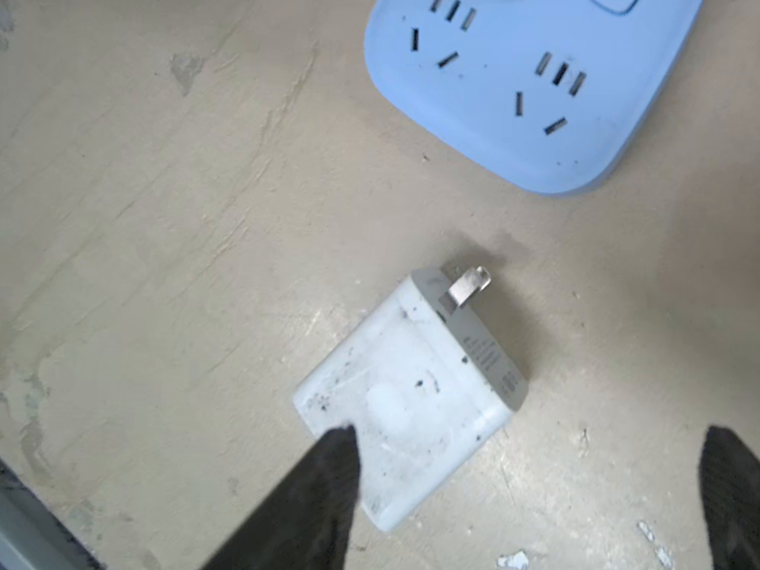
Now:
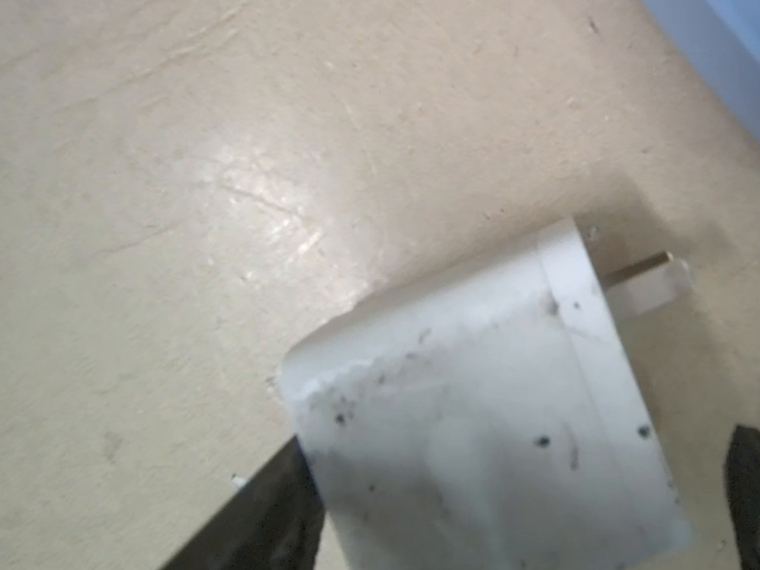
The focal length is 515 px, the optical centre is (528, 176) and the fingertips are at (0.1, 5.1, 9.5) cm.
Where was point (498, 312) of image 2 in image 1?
[381, 326]
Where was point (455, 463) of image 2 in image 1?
[383, 410]
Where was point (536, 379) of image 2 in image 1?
[406, 352]
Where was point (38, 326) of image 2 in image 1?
[181, 427]
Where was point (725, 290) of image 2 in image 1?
[539, 277]
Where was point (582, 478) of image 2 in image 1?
[443, 395]
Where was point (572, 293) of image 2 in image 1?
[411, 303]
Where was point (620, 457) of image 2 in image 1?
[457, 377]
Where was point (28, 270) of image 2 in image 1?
[170, 397]
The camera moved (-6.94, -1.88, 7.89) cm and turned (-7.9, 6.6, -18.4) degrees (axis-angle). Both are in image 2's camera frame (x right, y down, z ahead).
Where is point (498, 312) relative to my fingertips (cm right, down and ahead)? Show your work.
Match in image 1: (381, 326)
Lens distortion: small
Without the rotation = (381, 326) rotated by (7.9, -6.6, 18.4) degrees = (290, 193)
Disparity in x = 290 - 498 = -208 px
Pixels from centre = 290 - 528 = -238 px
Depth = (focal length · move right - pixels from centre · move ahead) / disparity = (515 · (-6.94) - (-238) · 7.89) / (-208) = (-3574.1 - (-1877.82)) / (-208) = -1696.28 / (-208) = 8.2 cm
Right of the camera = (x - centre x) · depth / focal length = (498 - 528) · 8.2 / 515 = -0.5 cm
Down from the camera = (y - centre y) · depth / focal length = (312 - 176) · 8.2 / 515 = 2.2 cm
From the fingertips = (right, down, depth) - fingertips = (-0.5, 2.2, 8.2) - (0.1, 5.1, 9.5) = (-0.6, -2.9, -1.3) cm
Between the fingers? no
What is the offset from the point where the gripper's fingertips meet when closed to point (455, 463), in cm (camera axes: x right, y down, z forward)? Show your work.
Match in image 1: (383, 410)
Lens distortion: small
Without the rotation = (383, 410) rotated by (7.9, -6.6, 18.4) degrees = (269, 273)
Disparity in y = 273 - 463 = -190 px
Pixels from centre = 273 - 176 = 97 px
Depth = (focal length · move down - pixels from centre · move ahead) / disparity = (515 · (-1.88) - 97 · 7.89) / (-190) = (-968.2 - 765.33) / (-190) = -1733.53 / (-190) = 9.1 cm
Right of the camera ≈ -1.3 cm
Down from the camera ≈ 4.8 cm
From the fingertips = (right, down, depth) - fingertips = (-1.3, 4.8, 9.1) - (0.1, 5.1, 9.5) = (-1.4, -0.3, -0.4) cm
Between the fingers? yes
